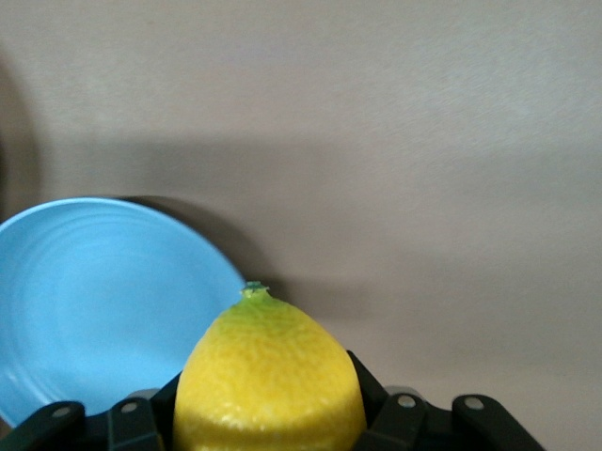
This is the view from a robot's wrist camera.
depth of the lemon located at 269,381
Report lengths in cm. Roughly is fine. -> 9cm
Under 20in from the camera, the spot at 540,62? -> Yes
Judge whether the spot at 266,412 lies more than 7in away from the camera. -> No
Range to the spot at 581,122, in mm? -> 200mm
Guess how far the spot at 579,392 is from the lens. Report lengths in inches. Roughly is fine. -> 10in
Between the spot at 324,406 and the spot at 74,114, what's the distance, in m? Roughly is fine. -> 0.22m
